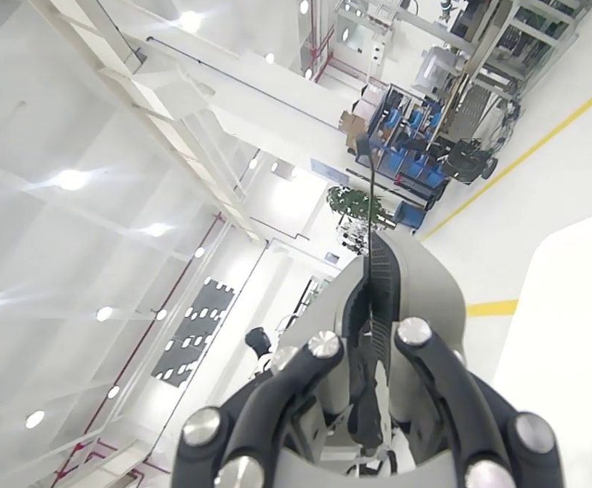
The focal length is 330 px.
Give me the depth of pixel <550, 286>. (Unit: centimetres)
49.6 cm.
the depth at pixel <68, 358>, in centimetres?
593.4 cm.
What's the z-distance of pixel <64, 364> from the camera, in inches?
232.1 in.
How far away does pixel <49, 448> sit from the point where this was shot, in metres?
6.180 m.
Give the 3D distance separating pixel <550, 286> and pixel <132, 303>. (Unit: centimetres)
718.3 cm.
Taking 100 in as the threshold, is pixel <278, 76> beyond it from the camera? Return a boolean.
True
